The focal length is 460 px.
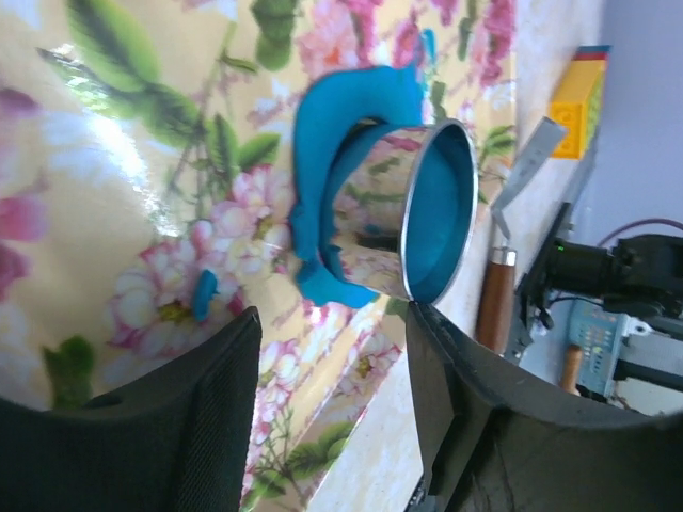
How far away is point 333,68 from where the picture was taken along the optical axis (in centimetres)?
16.5

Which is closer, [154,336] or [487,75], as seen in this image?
[154,336]

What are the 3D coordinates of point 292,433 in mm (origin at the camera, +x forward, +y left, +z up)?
(190, 20, -73)

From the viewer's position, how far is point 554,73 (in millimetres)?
448

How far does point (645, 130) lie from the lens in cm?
71.2

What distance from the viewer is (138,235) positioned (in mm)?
115

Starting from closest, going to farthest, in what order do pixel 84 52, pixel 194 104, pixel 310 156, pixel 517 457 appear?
pixel 517 457 → pixel 84 52 → pixel 194 104 → pixel 310 156

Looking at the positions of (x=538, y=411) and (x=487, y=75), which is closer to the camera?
(x=538, y=411)

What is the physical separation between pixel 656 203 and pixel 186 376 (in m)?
0.885

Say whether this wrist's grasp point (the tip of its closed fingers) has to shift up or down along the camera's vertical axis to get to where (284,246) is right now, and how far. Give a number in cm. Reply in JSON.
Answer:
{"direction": "up", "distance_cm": 2.2}

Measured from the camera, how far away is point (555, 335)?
763mm

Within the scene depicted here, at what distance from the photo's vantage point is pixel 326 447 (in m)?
0.197

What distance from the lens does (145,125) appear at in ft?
0.363

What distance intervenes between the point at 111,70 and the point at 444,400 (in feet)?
0.338

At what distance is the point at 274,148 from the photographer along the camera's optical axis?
0.486ft

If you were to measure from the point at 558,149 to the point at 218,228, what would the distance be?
447 millimetres

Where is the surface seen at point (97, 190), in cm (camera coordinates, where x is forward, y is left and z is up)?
(10.4, 5.6, 1.5)

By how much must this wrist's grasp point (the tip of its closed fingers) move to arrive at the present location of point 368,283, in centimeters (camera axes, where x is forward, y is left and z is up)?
(2.0, -1.1, 0.9)

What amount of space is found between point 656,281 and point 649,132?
0.353 metres

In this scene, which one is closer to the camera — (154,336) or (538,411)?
(538,411)

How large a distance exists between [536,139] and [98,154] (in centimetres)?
31.3

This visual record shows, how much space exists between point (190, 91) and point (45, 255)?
0.053m

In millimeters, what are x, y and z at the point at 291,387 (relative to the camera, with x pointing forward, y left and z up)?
(182, 20, -52)

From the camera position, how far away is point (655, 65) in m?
0.654

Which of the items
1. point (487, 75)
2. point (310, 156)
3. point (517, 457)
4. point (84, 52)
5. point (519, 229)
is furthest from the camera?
point (519, 229)

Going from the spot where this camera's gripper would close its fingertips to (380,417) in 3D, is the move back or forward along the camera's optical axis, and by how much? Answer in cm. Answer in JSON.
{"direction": "forward", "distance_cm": 11.7}

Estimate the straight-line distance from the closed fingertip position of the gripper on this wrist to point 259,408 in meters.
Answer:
0.049
